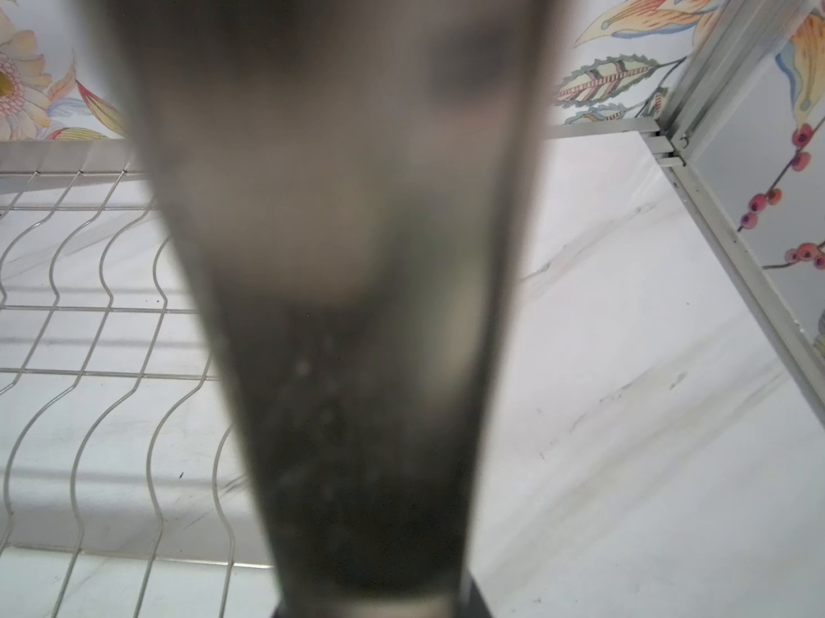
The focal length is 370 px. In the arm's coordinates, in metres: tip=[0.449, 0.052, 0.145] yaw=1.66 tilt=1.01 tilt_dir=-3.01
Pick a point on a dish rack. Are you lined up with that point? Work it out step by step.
Dish rack: at (31, 344)
Spot straight below the gripper: (387, 540)
Offset right in the picture ≈ -0.248 m
Offset up in the picture ≈ 0.112 m
Picture right, in the arm's axes = (cos(yaw), sin(yaw)) = (cos(1.66), sin(1.66)) = (-0.089, 0.996)
Picture up, in the arm's axes = (-sin(yaw), cos(yaw)) = (-0.996, -0.089)
Move = offset right × picture right + offset up × picture up = -0.248 × (-0.089, 0.996) + 0.112 × (-0.996, -0.089) = (-0.089, -0.257) m
Goal = tip + move = (0.449, 0.052) + (-0.089, -0.257) = (0.360, -0.205) m
Distance to move = √((-0.089)² + (-0.257)²) = 0.272 m
Lined up (within 0.02 m)? 0.272 ≥ 0.02, so no
